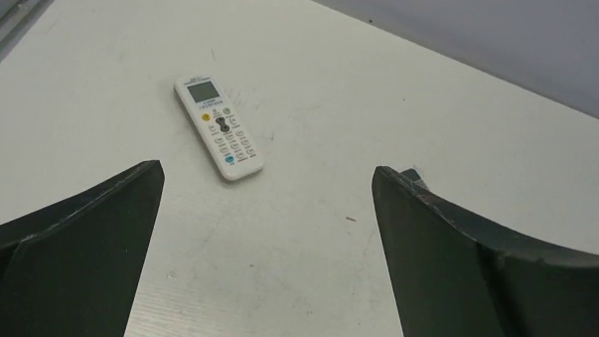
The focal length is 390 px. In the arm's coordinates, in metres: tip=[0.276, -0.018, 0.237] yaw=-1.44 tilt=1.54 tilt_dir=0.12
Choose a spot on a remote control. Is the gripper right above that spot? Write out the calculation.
Remote control: pixel (228, 142)
Going straight down, the gripper lands at: (181, 304)
Offset right in the image ≈ 0.020 m
Offset up in the image ≈ 0.154 m
Image right, in the arm's axes = (cos(yaw), sin(yaw)) = (cos(-1.44), sin(-1.44)) = (0.130, -0.991)
Image up, in the arm's axes = (-sin(yaw), cos(yaw)) = (0.991, 0.130)
Move = offset right × image right + offset up × image up = 0.020 × (0.130, -0.991) + 0.154 × (0.991, 0.130) = (0.155, 0.000) m
Target = tip + move = (0.276, -0.018) + (0.155, 0.000) = (0.431, -0.018) m
Length of the move = √(0.155² + 0.000²) = 0.155 m
Lined up (within 0.02 m)? 0.155 ≥ 0.02, so no
